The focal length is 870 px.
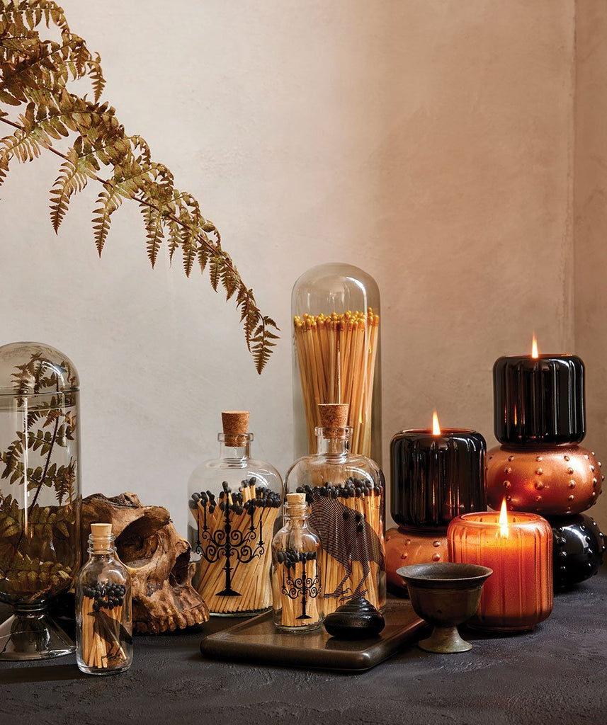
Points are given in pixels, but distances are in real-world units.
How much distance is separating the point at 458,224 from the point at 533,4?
1.23ft

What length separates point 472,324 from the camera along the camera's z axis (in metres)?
1.38

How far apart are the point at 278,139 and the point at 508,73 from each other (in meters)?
0.40

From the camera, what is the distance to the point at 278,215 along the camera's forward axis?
1274 millimetres

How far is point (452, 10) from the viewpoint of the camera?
135 cm

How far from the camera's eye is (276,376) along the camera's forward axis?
1.28 meters

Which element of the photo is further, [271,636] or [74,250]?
[74,250]

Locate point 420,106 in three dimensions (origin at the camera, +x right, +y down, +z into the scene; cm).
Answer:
(18, -40, 134)

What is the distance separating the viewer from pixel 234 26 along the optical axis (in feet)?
4.06

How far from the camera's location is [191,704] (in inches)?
27.2

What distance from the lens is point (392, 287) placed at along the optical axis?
135 centimetres

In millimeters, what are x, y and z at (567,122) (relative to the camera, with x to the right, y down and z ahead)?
(428, -388, 1406)

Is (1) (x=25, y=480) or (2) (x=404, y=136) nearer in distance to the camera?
(1) (x=25, y=480)

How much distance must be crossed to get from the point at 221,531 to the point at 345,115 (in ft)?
2.23

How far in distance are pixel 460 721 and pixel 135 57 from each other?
0.93 m

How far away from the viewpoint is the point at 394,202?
1.34 metres

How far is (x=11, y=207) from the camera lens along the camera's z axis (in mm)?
1123

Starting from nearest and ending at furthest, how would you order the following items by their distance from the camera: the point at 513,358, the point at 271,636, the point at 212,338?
the point at 271,636 < the point at 513,358 < the point at 212,338

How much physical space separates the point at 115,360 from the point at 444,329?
518 mm

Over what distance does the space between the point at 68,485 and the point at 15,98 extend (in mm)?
371

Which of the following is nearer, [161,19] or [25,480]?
[25,480]

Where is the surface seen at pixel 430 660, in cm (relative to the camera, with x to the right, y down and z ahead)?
(11, 27, 78)

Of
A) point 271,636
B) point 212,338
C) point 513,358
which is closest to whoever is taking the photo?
point 271,636
